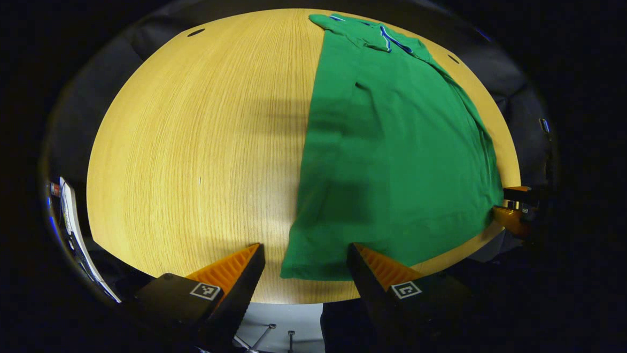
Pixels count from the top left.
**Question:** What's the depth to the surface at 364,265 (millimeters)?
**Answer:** 110 mm, roughly.

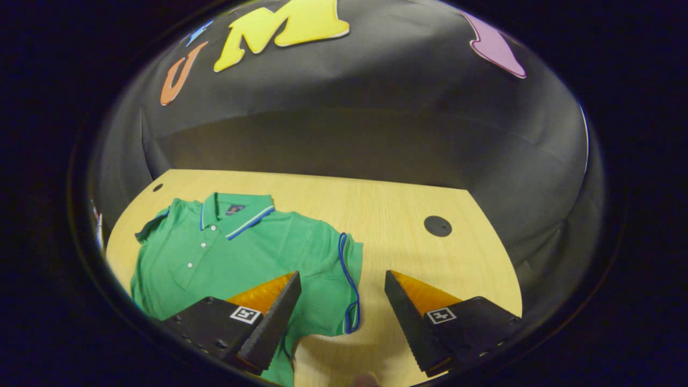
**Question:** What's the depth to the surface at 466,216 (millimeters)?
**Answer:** 286 mm, roughly.

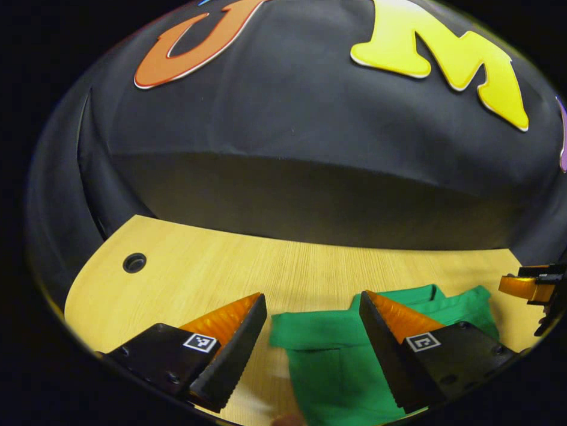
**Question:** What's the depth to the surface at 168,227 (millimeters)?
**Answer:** 360 mm, roughly.

